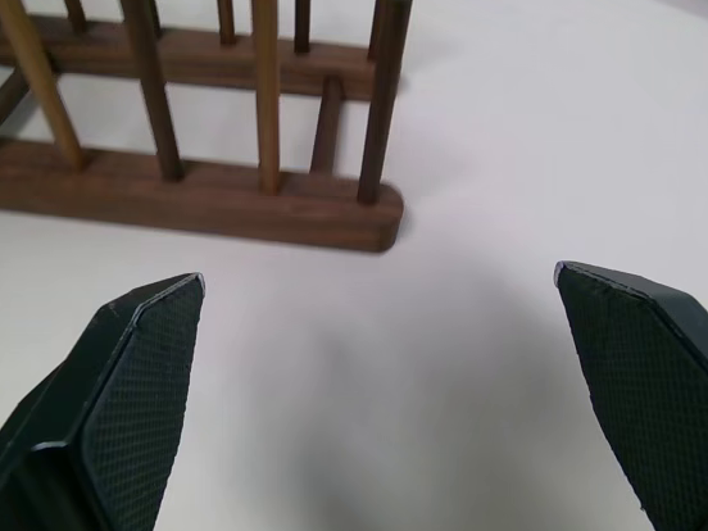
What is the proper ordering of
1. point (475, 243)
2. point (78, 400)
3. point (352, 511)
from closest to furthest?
point (78, 400) → point (352, 511) → point (475, 243)

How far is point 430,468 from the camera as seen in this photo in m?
0.147

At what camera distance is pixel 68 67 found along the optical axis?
0.248 m

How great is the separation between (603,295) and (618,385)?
0.015 m

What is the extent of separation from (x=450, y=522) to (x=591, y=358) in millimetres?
71

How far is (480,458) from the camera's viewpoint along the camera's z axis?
148 millimetres

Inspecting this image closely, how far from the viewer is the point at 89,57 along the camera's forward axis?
9.56 inches

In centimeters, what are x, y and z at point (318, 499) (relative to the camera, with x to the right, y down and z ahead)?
(-1.0, 6.5, 14.0)

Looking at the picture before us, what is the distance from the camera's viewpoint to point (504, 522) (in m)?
0.137

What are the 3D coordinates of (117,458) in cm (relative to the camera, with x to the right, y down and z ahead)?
(-3.0, 2.5, 6.3)

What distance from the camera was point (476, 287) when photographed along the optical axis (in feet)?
0.612

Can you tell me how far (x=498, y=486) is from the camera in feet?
0.467

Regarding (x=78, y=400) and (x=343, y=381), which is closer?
(x=78, y=400)

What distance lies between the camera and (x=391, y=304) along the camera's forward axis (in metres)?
0.182

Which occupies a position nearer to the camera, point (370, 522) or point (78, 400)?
point (78, 400)

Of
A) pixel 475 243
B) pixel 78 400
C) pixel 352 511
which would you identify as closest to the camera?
pixel 78 400

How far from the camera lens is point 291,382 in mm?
159

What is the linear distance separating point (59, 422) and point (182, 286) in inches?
1.44

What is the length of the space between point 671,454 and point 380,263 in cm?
12.9

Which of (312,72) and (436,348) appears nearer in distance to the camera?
(436,348)

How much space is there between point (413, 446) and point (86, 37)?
242mm

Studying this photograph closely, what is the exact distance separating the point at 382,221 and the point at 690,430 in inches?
5.01

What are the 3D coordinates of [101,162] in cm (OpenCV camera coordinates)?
(-9.6, -3.9, 18.7)
